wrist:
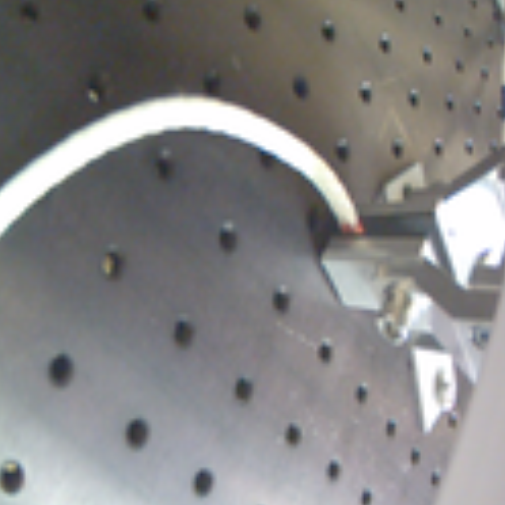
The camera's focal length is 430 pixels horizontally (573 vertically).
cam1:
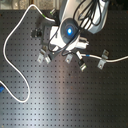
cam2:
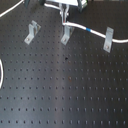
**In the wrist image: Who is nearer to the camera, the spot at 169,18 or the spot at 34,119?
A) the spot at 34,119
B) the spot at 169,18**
A

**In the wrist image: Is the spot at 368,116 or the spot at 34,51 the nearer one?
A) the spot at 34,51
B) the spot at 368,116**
A

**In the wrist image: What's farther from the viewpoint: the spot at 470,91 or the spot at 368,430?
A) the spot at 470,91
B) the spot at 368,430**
A

